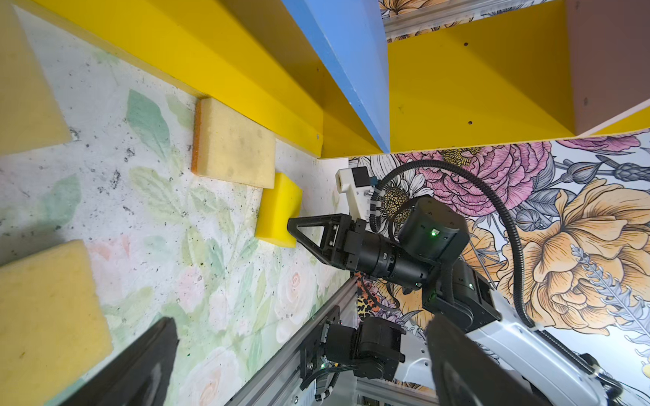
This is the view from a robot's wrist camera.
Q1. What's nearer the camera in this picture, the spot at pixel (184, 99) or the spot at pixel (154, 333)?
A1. the spot at pixel (154, 333)

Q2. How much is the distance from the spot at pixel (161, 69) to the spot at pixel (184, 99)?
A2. 3.6 cm

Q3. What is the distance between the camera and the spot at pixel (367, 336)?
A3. 47.4 cm

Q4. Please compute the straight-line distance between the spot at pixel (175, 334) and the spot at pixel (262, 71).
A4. 30.6 cm

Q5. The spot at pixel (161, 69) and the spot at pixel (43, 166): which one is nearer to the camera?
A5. the spot at pixel (43, 166)

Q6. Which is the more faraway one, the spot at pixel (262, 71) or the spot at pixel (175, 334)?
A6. the spot at pixel (262, 71)

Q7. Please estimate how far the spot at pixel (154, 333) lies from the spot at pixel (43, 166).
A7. 13.4 cm

